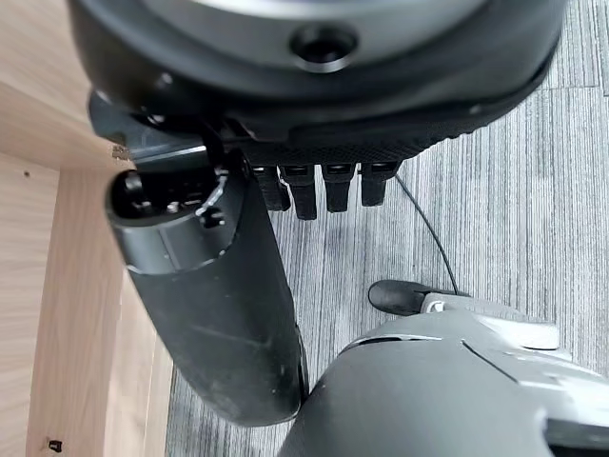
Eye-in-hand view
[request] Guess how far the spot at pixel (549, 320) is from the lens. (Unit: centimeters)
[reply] ~51.5 cm
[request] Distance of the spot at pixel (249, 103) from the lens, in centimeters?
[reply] ~4.6 cm
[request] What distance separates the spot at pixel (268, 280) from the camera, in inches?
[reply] ~2.8 in
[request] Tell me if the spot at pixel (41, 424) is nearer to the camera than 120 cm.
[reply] Yes
